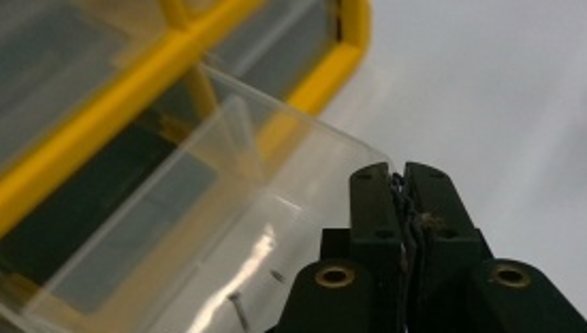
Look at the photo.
Roughly how far is the point at (101, 141) from the point at (519, 197) in the actual scene in m? No need to be exact.
0.23 metres

What is the direct line distance between the point at (423, 105) and the point at (99, 112) in m? No need to be exact.
0.21 metres

What's the camera's distance to the point at (513, 88) in m? No need to be exact.
0.32 metres

Distance from the point at (413, 131) to the point at (348, 18) in m? No need to be exact.
0.09 metres

Tell which is farther away: the point at (413, 131) or the point at (101, 141).
the point at (413, 131)

Tell me which of the point at (519, 197) and the point at (99, 112) sits nearer to the lens.
the point at (99, 112)

what depth is the point at (423, 105) at
Report lengths in m. No need to be exact.
0.32 metres

Report the depth value at the point at (348, 18). Report lengths in m. No need to be exact.
0.31 metres

